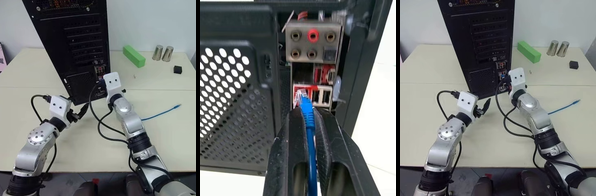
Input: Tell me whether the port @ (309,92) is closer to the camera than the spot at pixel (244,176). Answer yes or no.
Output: yes
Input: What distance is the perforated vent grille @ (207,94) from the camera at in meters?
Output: The perforated vent grille @ (207,94) sits 0.135 meters from the camera.
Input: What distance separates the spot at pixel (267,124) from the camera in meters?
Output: The camera sees the spot at pixel (267,124) at a depth of 0.153 meters.
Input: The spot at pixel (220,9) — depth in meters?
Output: The spot at pixel (220,9) has a depth from the camera of 0.097 meters.
